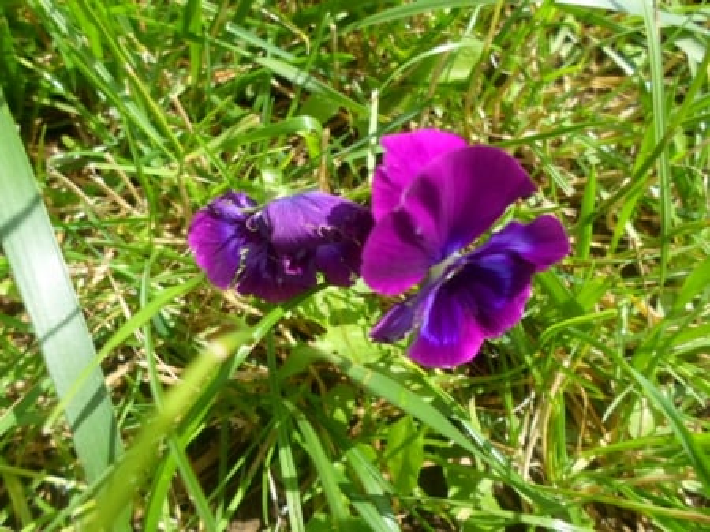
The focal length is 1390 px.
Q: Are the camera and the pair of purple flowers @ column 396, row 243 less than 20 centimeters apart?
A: No
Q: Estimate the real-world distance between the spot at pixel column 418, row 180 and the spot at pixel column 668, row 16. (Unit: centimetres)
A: Estimated: 18 centimeters.
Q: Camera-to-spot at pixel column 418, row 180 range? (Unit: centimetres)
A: Estimated at 31 centimeters.
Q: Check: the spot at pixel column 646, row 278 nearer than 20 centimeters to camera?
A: No
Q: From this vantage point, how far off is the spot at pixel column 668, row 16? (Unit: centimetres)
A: 45 centimeters or so.
